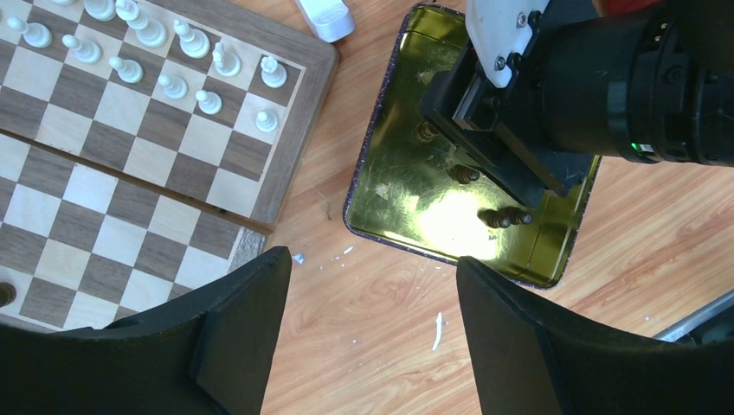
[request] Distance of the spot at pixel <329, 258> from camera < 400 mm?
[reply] Yep.
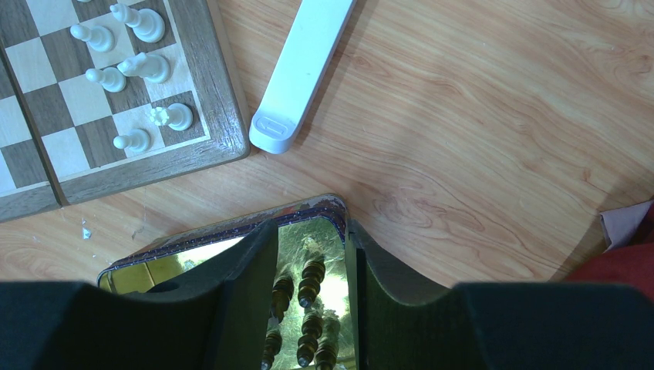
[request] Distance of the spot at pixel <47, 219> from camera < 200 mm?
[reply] Nope.
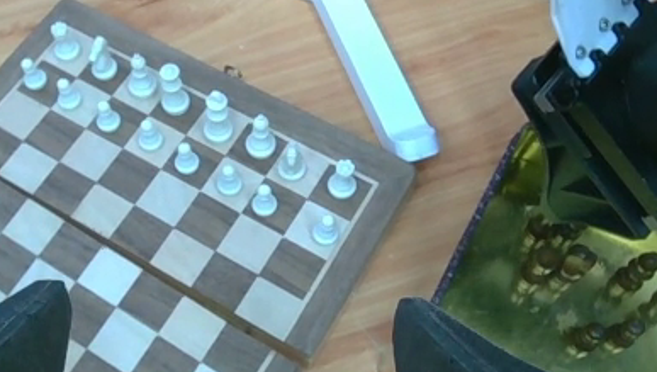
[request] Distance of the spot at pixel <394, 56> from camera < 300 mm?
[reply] Nope.
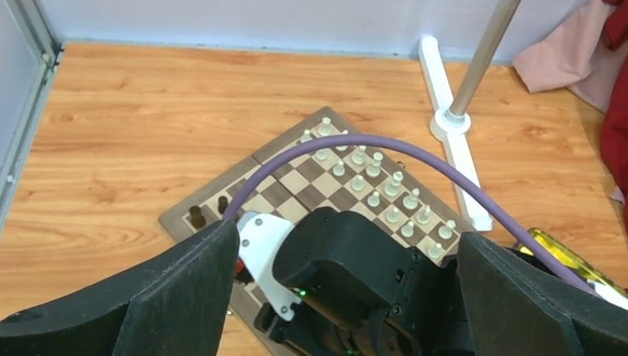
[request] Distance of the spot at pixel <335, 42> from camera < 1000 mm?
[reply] Yep.
